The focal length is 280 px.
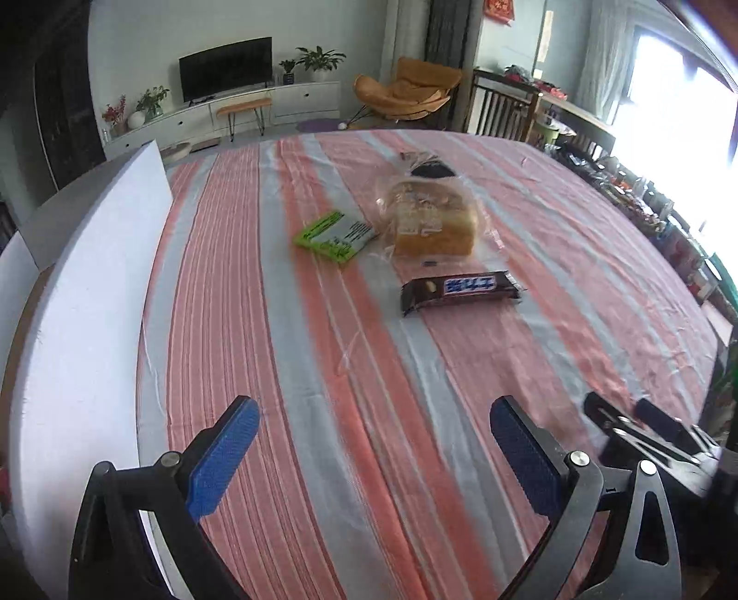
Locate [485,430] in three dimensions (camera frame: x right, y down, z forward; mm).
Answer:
(70, 70, 156)

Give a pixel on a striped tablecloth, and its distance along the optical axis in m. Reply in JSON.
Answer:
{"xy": [369, 369], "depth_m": 0.178}

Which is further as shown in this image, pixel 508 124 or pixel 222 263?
pixel 508 124

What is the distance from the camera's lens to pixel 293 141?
0.432m

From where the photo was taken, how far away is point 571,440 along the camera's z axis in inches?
5.88

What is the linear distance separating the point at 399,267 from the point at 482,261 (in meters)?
0.084

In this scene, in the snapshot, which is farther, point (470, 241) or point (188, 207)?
point (188, 207)

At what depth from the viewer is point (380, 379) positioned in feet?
0.573

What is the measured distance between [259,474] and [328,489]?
4.0 cm

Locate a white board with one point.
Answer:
(92,300)

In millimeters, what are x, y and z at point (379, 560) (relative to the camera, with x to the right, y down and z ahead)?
(4, 126, 107)

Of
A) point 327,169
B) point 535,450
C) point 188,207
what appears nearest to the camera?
point 535,450

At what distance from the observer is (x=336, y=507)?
0.412 feet

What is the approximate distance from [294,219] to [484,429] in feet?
0.833

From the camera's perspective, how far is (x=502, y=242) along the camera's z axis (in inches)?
10.87

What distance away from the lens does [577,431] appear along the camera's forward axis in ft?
0.502

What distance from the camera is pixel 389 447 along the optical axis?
0.148 meters

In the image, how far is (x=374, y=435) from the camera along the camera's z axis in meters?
0.152

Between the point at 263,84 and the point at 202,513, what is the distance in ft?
9.785
